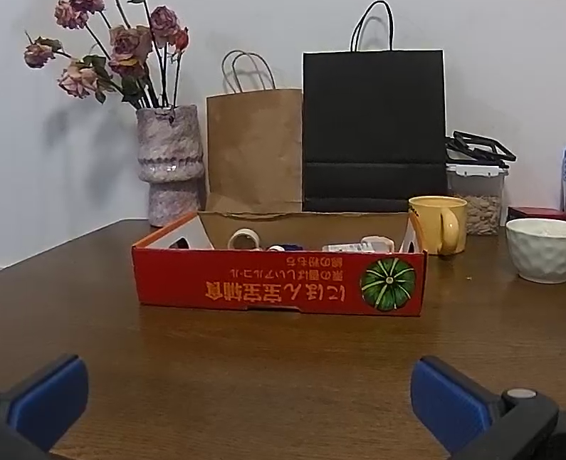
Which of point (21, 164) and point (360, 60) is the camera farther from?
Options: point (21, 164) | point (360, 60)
point (21, 164)
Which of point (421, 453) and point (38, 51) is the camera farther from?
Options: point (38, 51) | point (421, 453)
point (38, 51)
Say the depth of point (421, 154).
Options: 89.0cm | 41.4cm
89.0cm
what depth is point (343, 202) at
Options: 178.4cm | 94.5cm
94.5cm
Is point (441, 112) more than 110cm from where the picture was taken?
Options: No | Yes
No
